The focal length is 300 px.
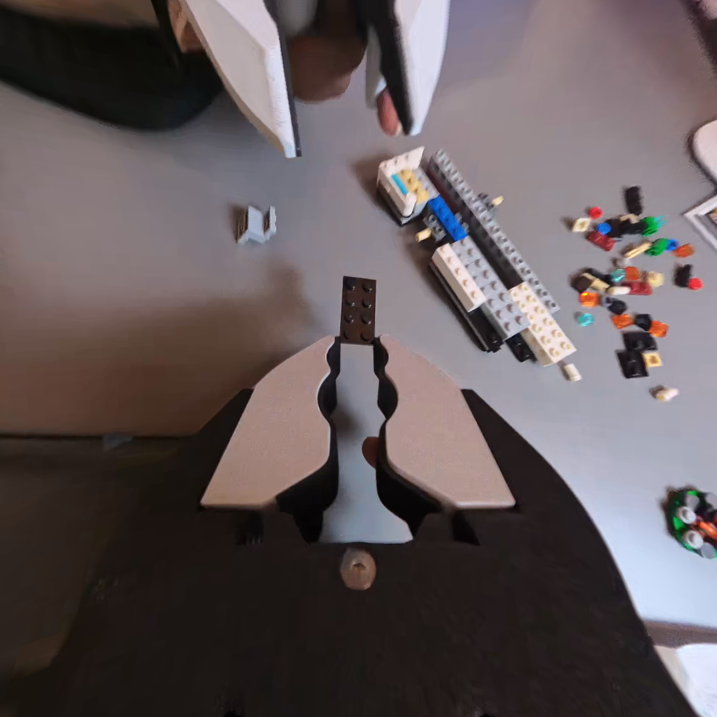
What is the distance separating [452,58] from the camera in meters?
0.241

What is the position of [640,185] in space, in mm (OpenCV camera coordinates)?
(205, -126, 218)

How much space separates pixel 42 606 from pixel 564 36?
0.503 m

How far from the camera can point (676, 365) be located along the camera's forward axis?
18.4 cm

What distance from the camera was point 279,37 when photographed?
0.076m

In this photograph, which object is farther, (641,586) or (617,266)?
(617,266)

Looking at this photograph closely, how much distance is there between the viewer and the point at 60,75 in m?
0.193

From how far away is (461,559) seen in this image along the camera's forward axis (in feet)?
0.166

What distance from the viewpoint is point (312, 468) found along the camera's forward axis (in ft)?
0.231

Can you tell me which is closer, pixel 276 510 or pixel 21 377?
pixel 276 510

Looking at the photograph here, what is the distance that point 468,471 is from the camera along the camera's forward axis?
0.229ft

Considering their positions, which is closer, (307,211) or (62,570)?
(62,570)

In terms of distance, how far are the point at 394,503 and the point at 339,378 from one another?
102mm

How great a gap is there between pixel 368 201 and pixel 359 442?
15.6 centimetres

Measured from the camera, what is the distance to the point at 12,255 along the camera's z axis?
0.178 m

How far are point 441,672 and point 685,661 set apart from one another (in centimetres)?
19.1

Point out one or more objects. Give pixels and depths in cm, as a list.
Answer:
- grey table (155, 252): 18.4 cm

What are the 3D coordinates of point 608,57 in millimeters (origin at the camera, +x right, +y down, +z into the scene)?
(209, -252, 252)
